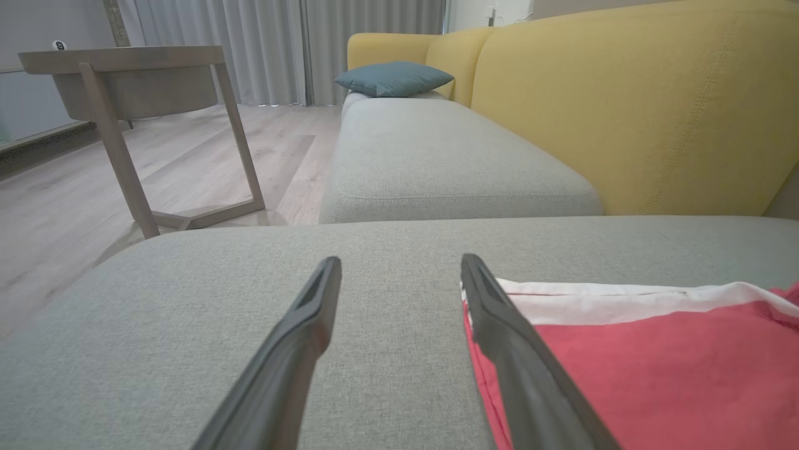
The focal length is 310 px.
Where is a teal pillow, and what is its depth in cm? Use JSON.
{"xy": [401, 79], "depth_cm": 149.8}
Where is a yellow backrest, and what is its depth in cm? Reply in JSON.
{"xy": [647, 89], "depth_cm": 53.4}
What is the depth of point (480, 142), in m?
0.731
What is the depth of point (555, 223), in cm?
39.0
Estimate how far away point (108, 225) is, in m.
1.072
